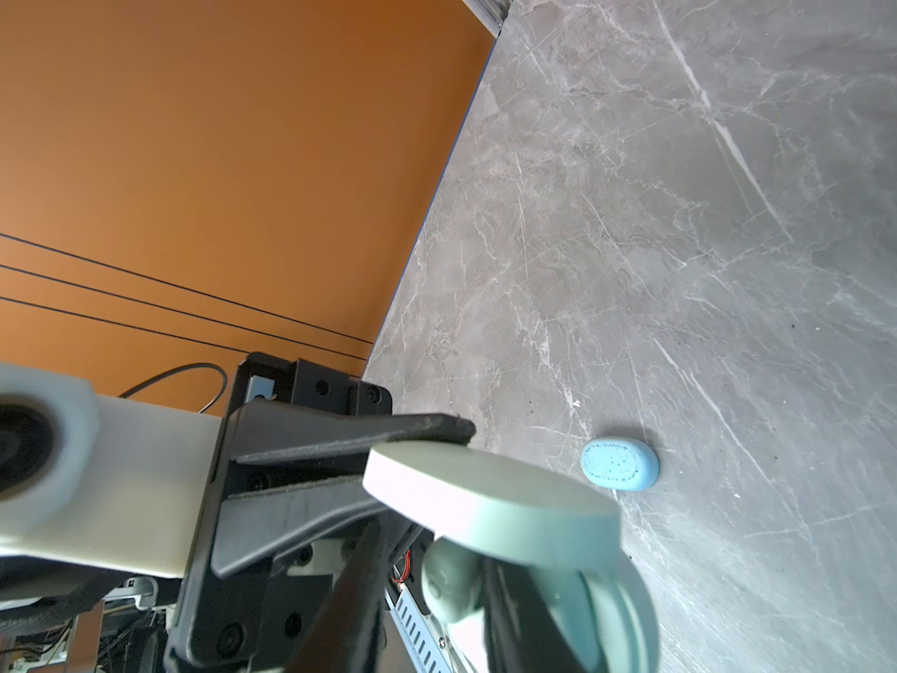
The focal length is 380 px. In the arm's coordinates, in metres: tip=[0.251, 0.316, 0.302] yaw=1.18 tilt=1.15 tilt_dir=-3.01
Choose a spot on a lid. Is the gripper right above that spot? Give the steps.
Lid: at (490, 495)
Where the gripper would land: (438, 540)
Gap right in the picture ≈ 0.036 m
Gap up in the picture ≈ 0.008 m
Picture right, in the arm's axes = (cos(yaw), sin(yaw)) = (cos(1.18), sin(1.18)) = (0.381, 0.925)
Picture up, in the arm's axes = (-sin(yaw), cos(yaw)) = (-0.925, 0.381)
Move = gap right × picture right + gap up × picture up = 0.036 × (0.381, 0.925) + 0.008 × (-0.925, 0.381) = (0.006, 0.036) m
New position = tip + move = (0.251, 0.316) + (0.006, 0.036) = (0.257, 0.352) m
Distance to move = √(0.006² + 0.036²) = 0.036 m
Lined up (within 0.02 m)? 0.036 ≥ 0.02, so no
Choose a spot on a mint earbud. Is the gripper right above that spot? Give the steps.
Mint earbud: at (452, 582)
Where the gripper would land: (438, 540)
Gap right in the picture ≈ 0.003 m
Gap up in the picture ≈ -0.009 m
Picture right, in the arm's axes = (cos(yaw), sin(yaw)) = (cos(1.18), sin(1.18)) = (0.381, 0.925)
Picture up, in the arm's axes = (-sin(yaw), cos(yaw)) = (-0.925, 0.381)
Move = gap right × picture right + gap up × picture up = 0.003 × (0.381, 0.925) + (-0.009) × (-0.925, 0.381) = (0.009, -0.001) m
New position = tip + move = (0.251, 0.316) + (0.009, -0.001) = (0.260, 0.315) m
Distance to move = √(0.009² + (-0.001)²) = 0.009 m
Lined up (within 0.02 m)? 0.009 < 0.02, so yes
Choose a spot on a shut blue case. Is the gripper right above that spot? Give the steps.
Shut blue case: at (620, 464)
Where the gripper would land: (438, 540)
Gap right in the picture ≈ -0.058 m (measured in the arm's xy plane; from this camera angle, the point appears right of the landing spot)
Gap up in the picture ≈ 0.040 m
Picture right, in the arm's axes = (cos(yaw), sin(yaw)) = (cos(1.18), sin(1.18)) = (0.381, 0.925)
Picture up, in the arm's axes = (-sin(yaw), cos(yaw)) = (-0.925, 0.381)
Move = gap right × picture right + gap up × picture up = -0.058 × (0.381, 0.925) + 0.040 × (-0.925, 0.381) = (-0.059, -0.038) m
New position = tip + move = (0.251, 0.316) + (-0.059, -0.038) = (0.192, 0.278) m
Distance to move = √((-0.059)² + (-0.038)²) = 0.070 m
Lined up (within 0.02 m)? 0.070 ≥ 0.02, so no
